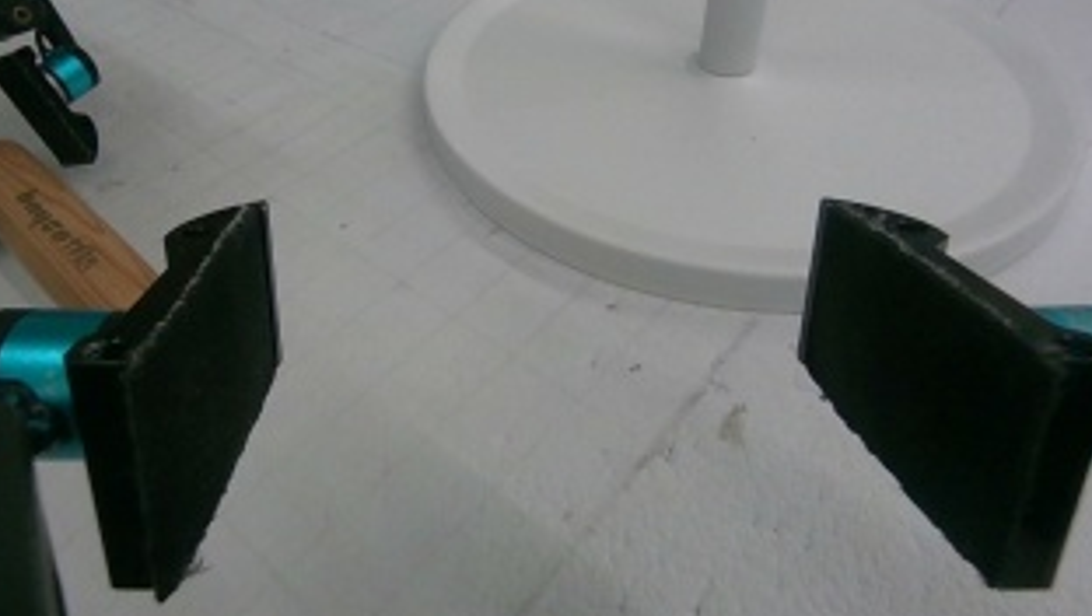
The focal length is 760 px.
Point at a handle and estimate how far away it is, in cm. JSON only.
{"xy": [54, 229], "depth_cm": 19.9}
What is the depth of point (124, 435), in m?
0.065
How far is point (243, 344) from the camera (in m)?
0.091
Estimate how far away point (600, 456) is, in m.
0.162
